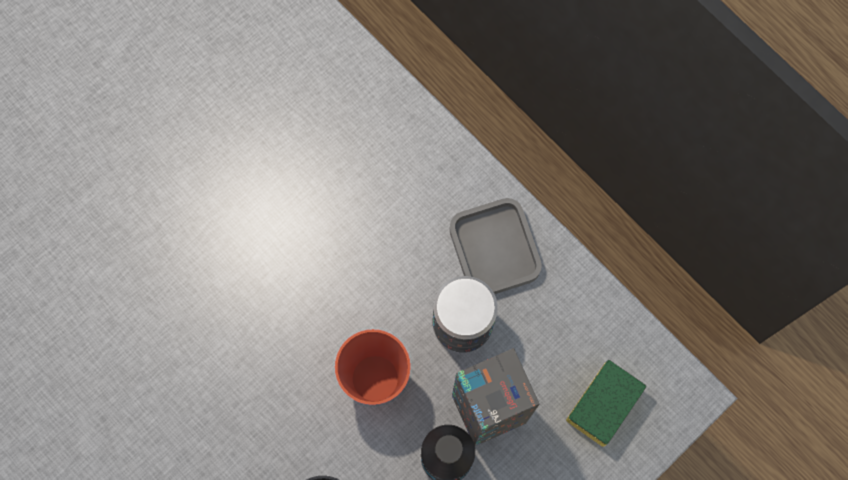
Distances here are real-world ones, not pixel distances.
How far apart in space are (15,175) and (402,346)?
21.64 inches

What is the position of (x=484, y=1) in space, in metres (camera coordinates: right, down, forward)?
(0.097, -0.382, 2.311)

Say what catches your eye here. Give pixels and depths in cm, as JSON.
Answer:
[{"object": "tray", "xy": [496, 245], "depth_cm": 178.4}, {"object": "box", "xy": [494, 396], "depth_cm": 154.0}]

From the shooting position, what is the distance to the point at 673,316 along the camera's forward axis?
8.208 feet

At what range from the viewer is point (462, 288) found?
166.2 cm

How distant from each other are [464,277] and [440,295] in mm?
35

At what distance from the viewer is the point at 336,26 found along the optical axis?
185.2cm

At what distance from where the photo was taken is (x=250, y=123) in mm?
1821

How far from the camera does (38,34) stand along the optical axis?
6.061 ft

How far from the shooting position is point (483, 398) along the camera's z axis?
5.050 ft

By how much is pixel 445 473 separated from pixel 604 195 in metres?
1.03

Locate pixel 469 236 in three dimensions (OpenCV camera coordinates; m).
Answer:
(0.056, -0.004, 1.786)

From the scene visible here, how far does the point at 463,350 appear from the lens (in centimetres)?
173.6

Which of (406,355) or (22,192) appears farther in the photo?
(22,192)

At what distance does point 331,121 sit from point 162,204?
0.24 metres

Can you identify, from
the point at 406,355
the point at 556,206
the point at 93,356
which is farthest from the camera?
the point at 556,206

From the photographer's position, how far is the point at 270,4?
1858 millimetres

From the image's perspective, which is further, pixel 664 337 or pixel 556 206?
pixel 556 206
